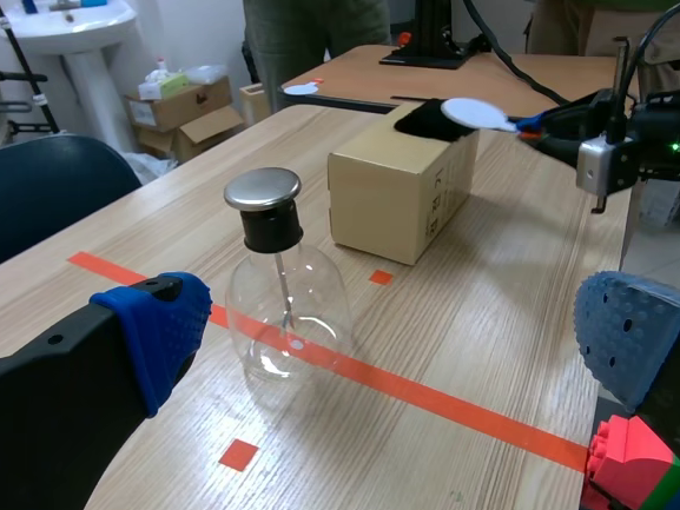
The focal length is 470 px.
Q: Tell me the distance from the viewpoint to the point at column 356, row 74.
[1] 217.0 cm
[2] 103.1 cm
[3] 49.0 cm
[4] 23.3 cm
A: 2
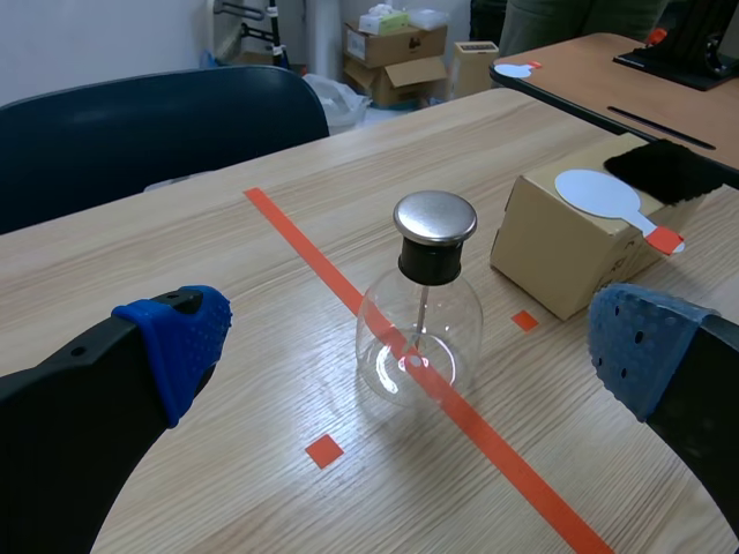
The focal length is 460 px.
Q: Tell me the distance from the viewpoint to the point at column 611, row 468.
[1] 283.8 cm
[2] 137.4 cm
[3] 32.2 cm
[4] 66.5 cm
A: 3
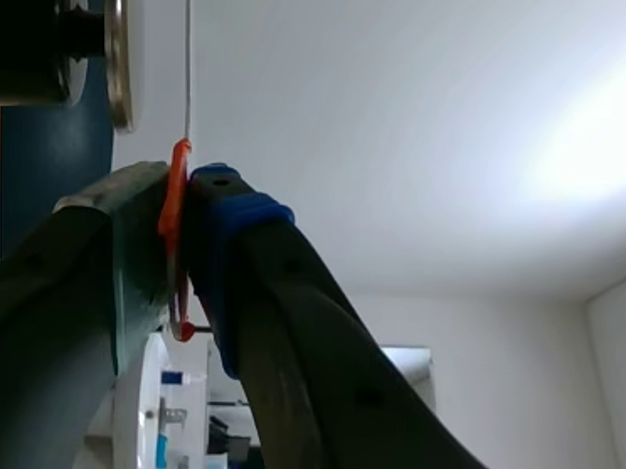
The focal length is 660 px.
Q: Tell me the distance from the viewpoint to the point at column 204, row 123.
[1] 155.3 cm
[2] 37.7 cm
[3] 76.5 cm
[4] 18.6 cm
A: 1
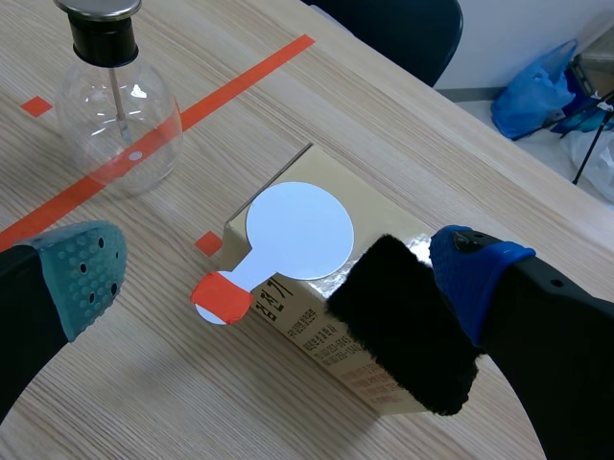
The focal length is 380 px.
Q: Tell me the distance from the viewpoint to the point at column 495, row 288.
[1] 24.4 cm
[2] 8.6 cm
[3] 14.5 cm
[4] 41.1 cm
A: 2
